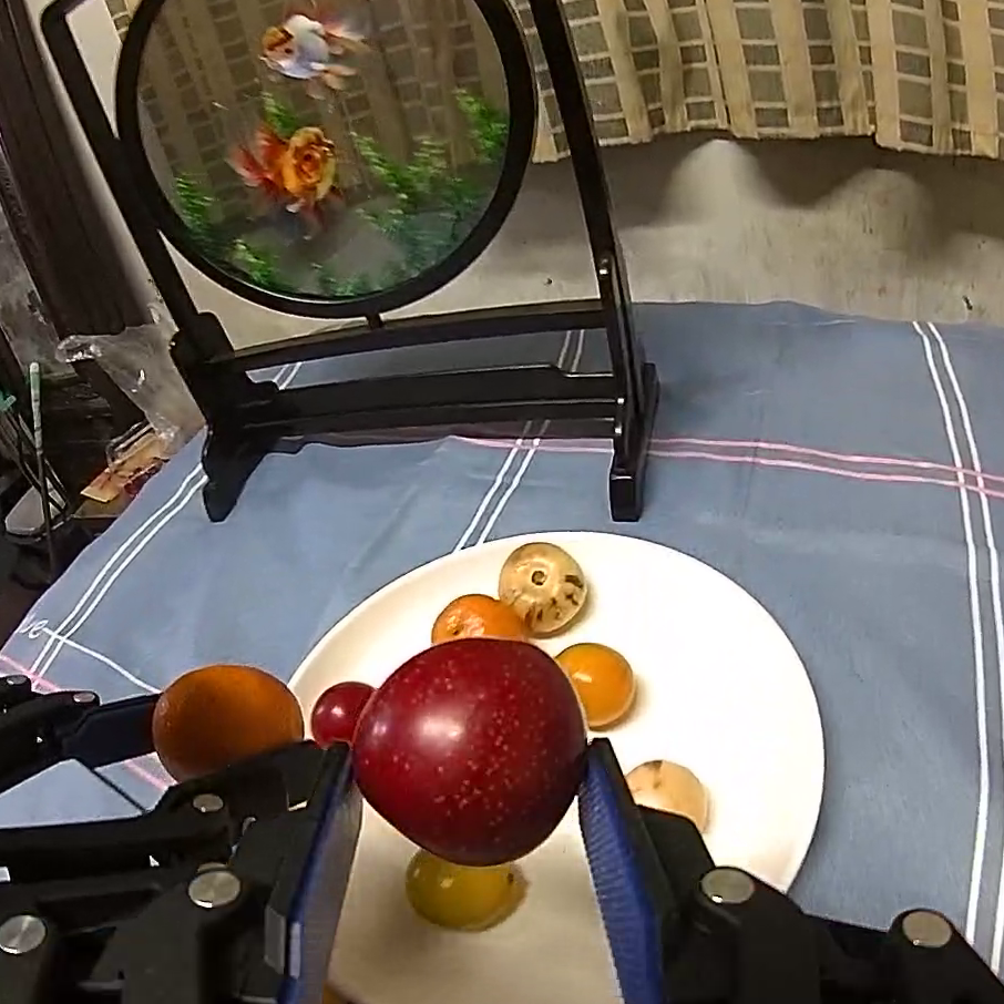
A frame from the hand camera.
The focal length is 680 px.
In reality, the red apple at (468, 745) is 1.4 inches wide.
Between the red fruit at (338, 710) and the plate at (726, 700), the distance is 7.0 inches.
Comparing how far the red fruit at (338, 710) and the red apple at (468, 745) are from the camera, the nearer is the red apple.
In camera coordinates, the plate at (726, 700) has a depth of 11.4 inches.
